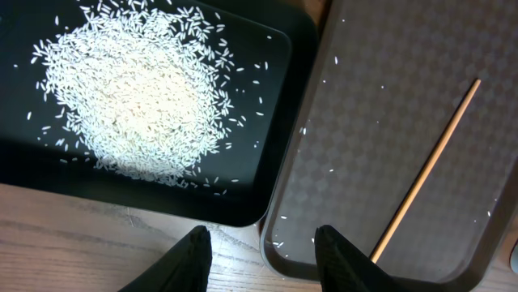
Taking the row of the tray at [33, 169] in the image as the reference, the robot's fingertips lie below it.
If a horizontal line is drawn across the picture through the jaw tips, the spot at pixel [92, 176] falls above it.
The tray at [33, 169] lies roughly 22.7 cm from the fingertips.
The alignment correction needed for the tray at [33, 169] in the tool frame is 19.1 cm left and 4.2 cm down.
